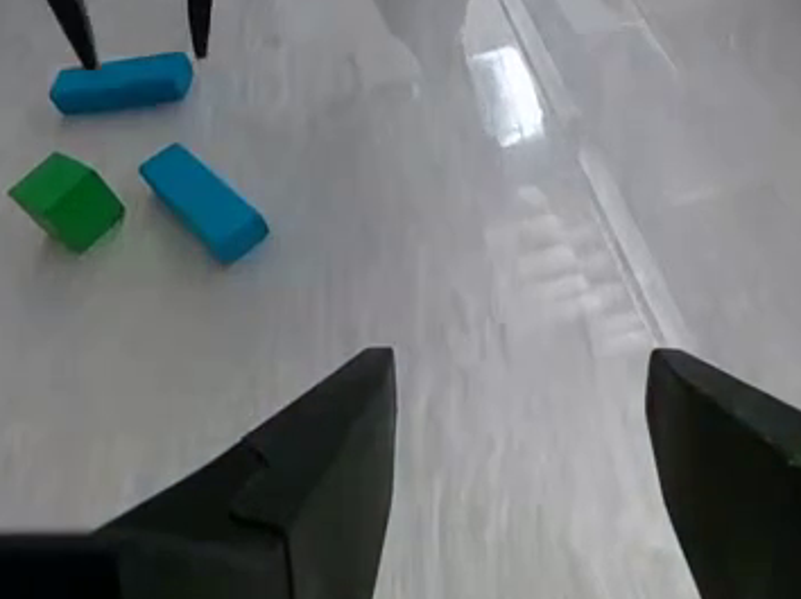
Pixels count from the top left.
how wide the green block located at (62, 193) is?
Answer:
Approx. 4.1 centimetres.
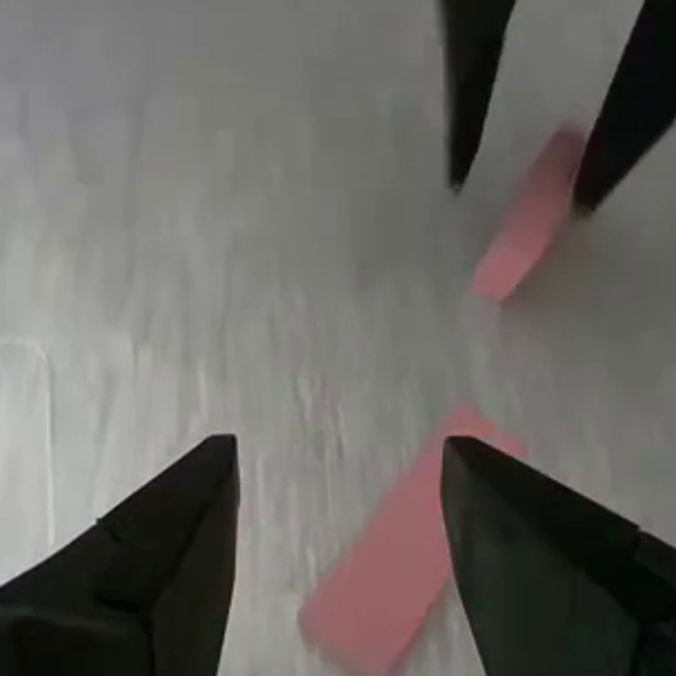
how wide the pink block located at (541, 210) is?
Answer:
Approx. 1.8 centimetres.
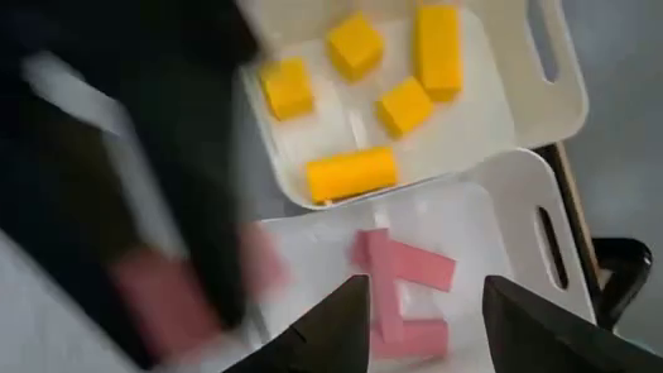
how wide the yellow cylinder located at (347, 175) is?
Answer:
Approx. 2.9 centimetres.
